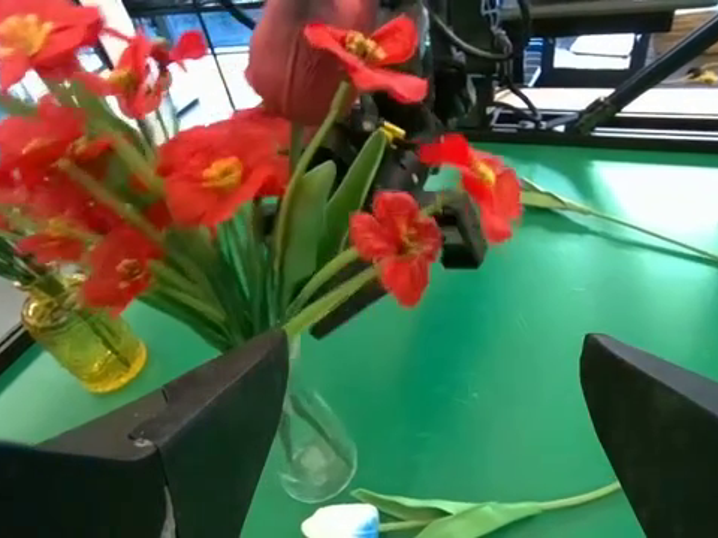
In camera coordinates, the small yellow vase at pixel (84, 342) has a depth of 430 mm.
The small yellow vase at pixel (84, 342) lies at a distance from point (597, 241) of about 511 mm.
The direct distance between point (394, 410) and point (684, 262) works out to 325 mm.
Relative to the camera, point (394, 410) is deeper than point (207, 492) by 316 mm.
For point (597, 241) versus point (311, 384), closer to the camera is point (311, 384).
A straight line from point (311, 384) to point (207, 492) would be 355 mm long.
